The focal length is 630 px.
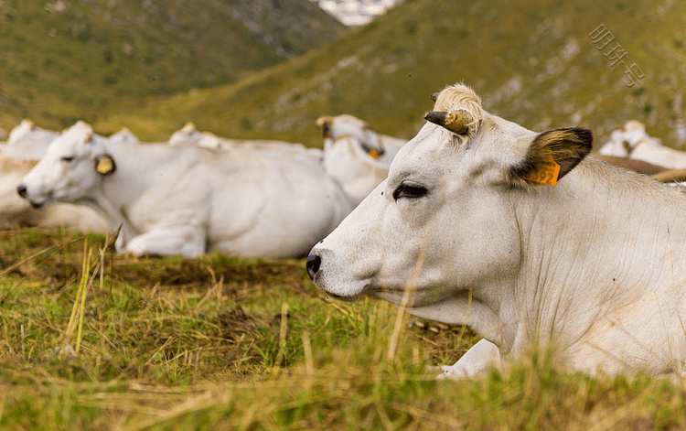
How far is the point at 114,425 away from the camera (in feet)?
6.19

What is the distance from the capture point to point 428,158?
3352mm

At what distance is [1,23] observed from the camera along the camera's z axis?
71.9 m

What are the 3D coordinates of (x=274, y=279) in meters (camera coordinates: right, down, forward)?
(-0.74, 0.70, 6.92)

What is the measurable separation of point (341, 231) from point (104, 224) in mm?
7643

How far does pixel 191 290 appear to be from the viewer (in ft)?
20.2

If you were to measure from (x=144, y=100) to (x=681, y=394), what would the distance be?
273 ft

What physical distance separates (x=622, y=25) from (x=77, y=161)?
4409cm

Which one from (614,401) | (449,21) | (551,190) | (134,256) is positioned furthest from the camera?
(449,21)

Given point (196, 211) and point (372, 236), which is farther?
point (196, 211)

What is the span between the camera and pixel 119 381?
2.29 meters

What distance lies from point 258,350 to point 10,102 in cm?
5563

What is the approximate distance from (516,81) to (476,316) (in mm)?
46505

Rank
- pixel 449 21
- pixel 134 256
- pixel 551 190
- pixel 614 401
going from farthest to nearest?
1. pixel 449 21
2. pixel 134 256
3. pixel 551 190
4. pixel 614 401

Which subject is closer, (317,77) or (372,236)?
(372,236)

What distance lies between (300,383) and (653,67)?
43191mm

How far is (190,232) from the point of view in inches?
340

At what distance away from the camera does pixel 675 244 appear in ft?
10.7

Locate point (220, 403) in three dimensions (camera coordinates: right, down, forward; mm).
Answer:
(-378, 581, 1964)

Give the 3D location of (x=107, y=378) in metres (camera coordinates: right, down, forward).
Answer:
(-0.90, 0.63, 2.43)

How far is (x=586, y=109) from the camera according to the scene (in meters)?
40.2

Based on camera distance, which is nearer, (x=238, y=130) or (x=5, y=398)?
(x=5, y=398)

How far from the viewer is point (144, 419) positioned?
1931 millimetres
